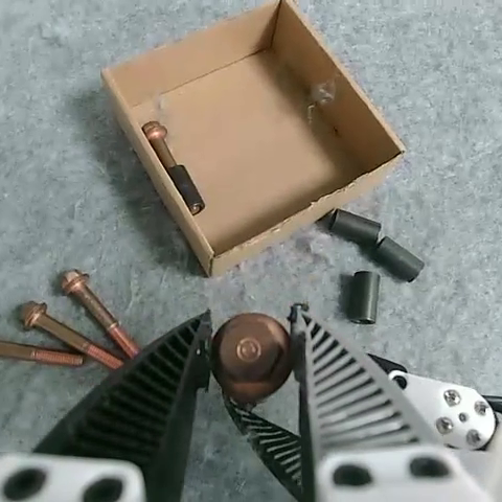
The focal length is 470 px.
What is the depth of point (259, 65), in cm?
39.1
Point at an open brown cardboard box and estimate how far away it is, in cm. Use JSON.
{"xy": [351, 115], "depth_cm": 34.9}
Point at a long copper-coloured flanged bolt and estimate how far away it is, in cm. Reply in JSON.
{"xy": [251, 356], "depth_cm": 12.2}
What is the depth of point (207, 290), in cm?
32.8
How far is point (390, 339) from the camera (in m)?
0.329
